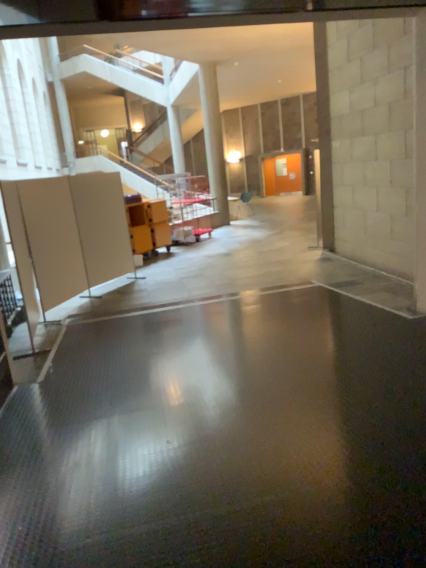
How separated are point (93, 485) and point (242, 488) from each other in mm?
793

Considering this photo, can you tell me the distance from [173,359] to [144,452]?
1516mm

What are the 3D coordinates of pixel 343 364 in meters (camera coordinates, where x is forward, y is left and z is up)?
(3.60, -1.01, -0.63)

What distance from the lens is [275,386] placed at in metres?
3.38

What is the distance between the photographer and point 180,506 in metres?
2.18

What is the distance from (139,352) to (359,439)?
8.02 feet

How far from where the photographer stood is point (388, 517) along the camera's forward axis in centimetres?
195

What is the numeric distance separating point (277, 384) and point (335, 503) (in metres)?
1.36

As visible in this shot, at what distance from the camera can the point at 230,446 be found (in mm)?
2646

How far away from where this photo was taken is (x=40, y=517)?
2.23m

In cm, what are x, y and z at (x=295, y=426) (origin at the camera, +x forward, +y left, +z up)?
(279, -49, -86)

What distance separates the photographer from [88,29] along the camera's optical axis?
366cm

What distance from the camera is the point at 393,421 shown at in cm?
269

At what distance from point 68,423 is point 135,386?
66 cm

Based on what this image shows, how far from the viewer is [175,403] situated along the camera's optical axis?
3293mm

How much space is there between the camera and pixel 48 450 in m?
2.85

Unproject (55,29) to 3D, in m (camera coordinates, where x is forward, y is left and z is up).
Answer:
(3.64, 1.24, 1.98)

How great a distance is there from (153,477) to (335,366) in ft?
5.75
